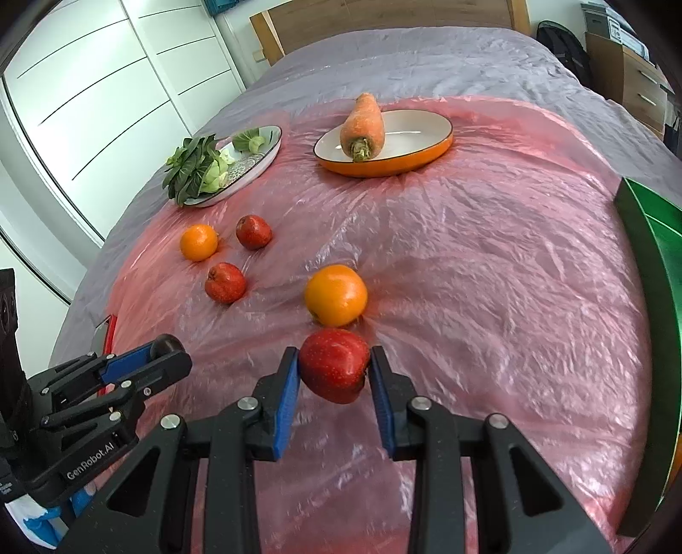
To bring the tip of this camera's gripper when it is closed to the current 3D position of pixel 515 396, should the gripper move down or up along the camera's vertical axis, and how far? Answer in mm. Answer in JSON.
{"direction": "down", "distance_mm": 17}

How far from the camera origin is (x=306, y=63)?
0.819 meters

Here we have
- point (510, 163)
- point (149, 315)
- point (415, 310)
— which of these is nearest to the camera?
point (415, 310)

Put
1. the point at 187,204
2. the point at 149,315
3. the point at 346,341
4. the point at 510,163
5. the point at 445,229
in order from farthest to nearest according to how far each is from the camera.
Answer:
the point at 187,204 → the point at 149,315 → the point at 510,163 → the point at 445,229 → the point at 346,341

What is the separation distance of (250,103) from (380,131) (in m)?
0.657

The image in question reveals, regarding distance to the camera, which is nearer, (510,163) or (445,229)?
(445,229)

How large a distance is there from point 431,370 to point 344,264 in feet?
0.302

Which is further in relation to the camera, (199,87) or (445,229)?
(199,87)

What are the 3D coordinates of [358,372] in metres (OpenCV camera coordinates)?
(0.010, 0.035, 0.101)

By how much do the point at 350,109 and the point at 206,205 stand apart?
258mm

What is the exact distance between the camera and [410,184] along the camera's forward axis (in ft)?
0.665

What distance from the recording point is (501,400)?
98 millimetres

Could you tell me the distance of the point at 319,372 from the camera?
0.101 meters

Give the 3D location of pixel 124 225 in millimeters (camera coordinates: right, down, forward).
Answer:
(-453, -130, 425)

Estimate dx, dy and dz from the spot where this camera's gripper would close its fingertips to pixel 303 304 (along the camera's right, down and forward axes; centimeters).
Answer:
(-2.1, -2.4, 4.5)

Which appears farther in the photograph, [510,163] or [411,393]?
[510,163]

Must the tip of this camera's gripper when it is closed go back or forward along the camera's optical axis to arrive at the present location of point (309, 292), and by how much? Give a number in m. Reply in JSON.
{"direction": "forward", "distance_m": 0.028}

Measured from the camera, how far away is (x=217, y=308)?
0.198m

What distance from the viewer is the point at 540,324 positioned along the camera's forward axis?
109 mm

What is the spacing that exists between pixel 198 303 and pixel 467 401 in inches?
8.37

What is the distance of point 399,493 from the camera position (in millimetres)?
89

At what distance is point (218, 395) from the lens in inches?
5.83

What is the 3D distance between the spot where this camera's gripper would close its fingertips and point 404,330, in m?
0.041

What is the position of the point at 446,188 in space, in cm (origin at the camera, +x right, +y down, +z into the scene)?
(9.1, -7.8, 18.7)

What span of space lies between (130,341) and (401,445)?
0.268 metres

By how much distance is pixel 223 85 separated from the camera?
1.150 metres

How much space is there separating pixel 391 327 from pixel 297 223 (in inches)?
5.22
